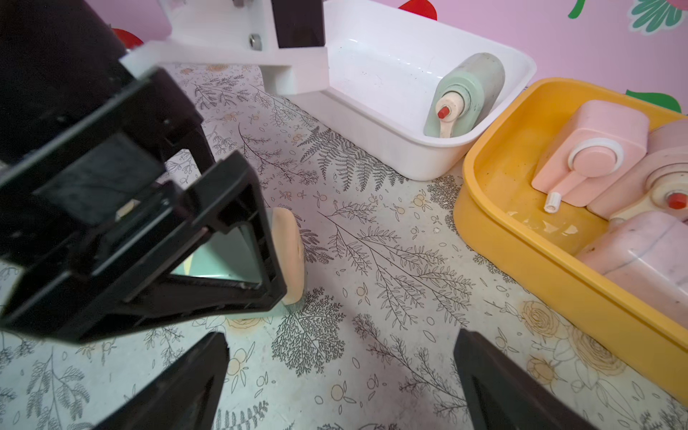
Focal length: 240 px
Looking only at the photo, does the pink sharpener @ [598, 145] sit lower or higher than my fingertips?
Higher
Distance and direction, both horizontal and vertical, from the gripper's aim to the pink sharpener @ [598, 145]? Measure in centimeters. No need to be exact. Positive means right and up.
(23, 4)
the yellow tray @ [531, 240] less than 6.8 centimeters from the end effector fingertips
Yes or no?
No
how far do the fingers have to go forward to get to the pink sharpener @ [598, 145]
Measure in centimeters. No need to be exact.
16
